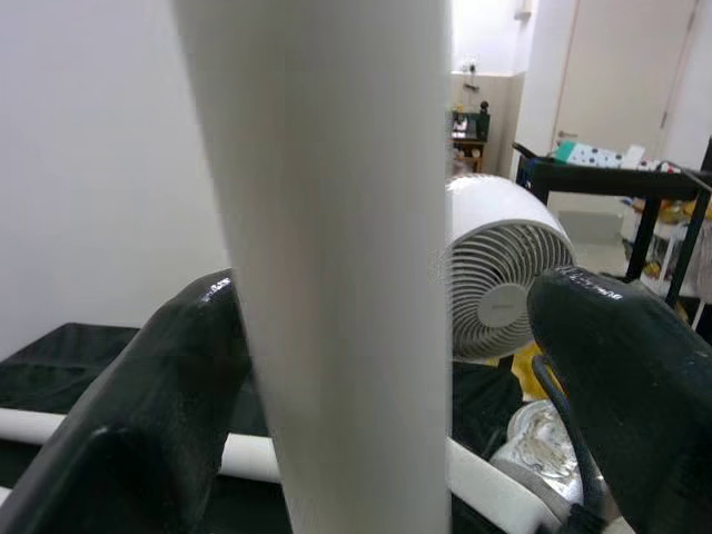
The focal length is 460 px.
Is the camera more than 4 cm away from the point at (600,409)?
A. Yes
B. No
A
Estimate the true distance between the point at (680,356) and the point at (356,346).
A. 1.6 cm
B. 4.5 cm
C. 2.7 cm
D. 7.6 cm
B
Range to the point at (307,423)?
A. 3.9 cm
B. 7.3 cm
B
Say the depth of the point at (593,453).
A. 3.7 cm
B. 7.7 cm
B
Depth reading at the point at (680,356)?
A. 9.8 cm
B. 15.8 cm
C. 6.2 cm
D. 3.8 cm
C
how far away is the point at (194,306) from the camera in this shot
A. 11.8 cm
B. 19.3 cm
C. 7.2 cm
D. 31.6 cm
C
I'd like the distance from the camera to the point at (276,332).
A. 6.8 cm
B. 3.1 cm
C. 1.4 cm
A
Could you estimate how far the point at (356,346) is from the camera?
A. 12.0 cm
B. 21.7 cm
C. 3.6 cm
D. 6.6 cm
D
